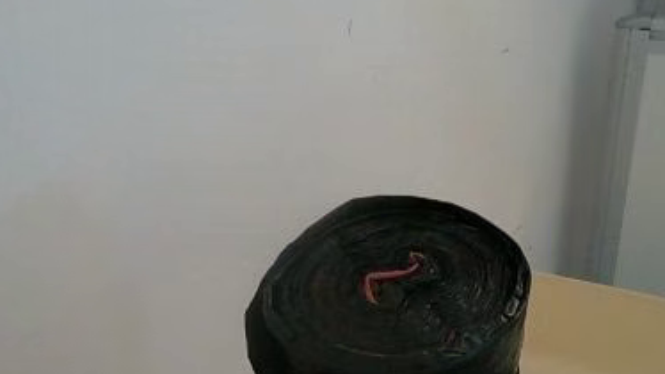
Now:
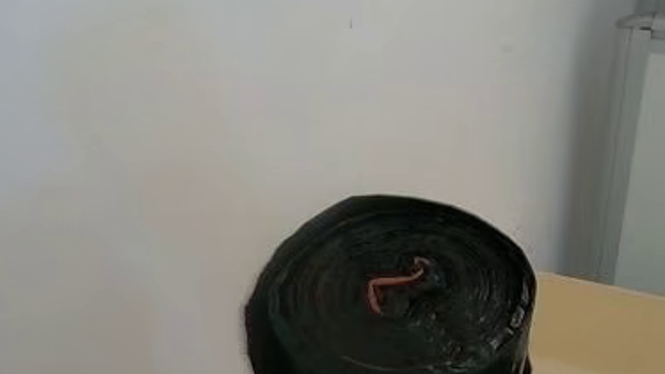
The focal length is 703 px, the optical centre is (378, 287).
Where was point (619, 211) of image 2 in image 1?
[619, 211]
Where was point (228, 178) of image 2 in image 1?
[226, 181]
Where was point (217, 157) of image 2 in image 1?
[215, 160]
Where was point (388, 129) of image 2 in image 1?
[387, 130]
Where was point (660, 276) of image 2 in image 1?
[659, 276]
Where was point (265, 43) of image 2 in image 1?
[263, 46]
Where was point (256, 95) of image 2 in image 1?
[254, 97]
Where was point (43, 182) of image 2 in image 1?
[41, 186]
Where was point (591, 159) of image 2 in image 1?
[590, 159]
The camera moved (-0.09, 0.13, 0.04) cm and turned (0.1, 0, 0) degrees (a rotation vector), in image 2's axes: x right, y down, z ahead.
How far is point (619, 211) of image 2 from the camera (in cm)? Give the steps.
In image 1: (619, 211)
Lens distortion: small
With the camera's turn undone = (619, 211) rotated by (-0.1, 0, 0) degrees = (619, 212)
Parallax in y = 212 - 211 = 1 px, too small to triangulate
Estimated depth ~ 69.6 cm
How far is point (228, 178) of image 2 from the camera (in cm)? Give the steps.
In image 1: (226, 181)
Lens distortion: small
With the camera's turn undone = (226, 181) rotated by (-0.1, 0, 0) degrees = (226, 182)
Parallax in y = 182 - 178 = 4 px, too small to triangulate
Estimated depth ~ 26.2 cm
